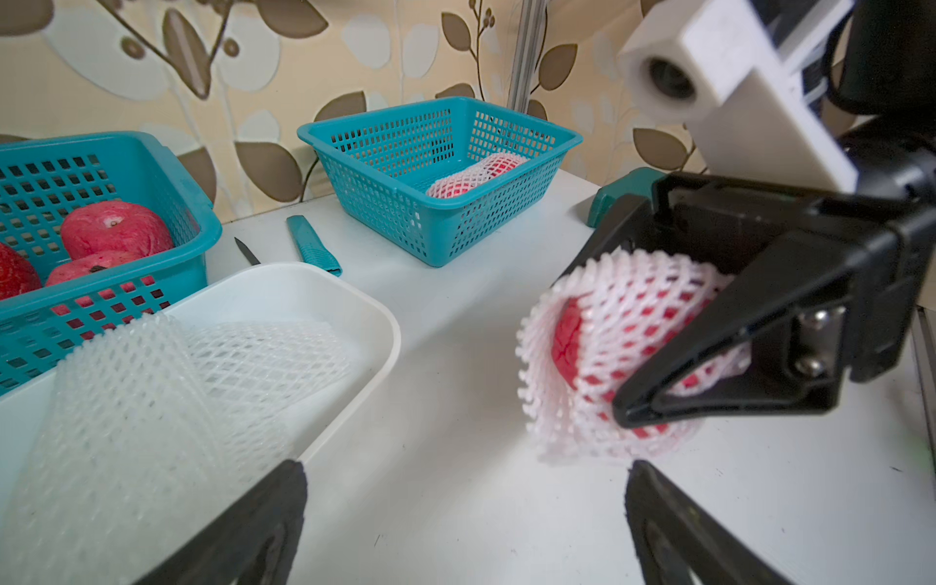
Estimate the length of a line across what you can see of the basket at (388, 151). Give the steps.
Actual size ≈ 32.5 cm
Opposite edges: (340, 201), (563, 157)
Size in the image = sqrt((563 - 340)^2 + (201 - 157)^2) = 227 px
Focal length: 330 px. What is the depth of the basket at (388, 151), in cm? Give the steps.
Depth = focal length * actual size / size in the image = 330 * 32.5 / 227 = 47.2 cm
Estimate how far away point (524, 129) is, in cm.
55.6
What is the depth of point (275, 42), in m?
0.40
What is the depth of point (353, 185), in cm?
39.7
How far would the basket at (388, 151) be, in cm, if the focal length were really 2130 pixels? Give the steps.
Depth = focal length * actual size / size in the image = 2130 * 32.5 / 227 = 305.0 cm
